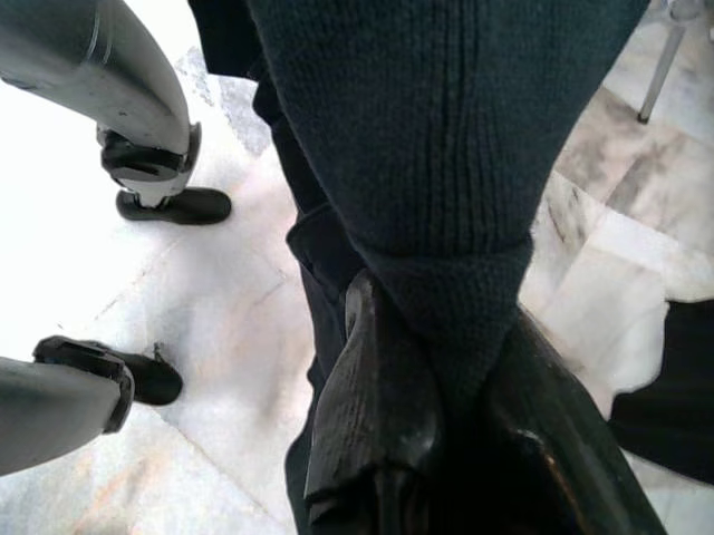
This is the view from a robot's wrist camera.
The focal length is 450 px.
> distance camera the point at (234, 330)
29.7 in from the camera.
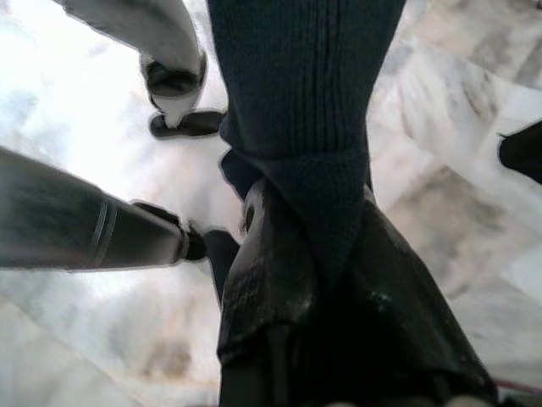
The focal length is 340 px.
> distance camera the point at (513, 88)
38.7 in from the camera.
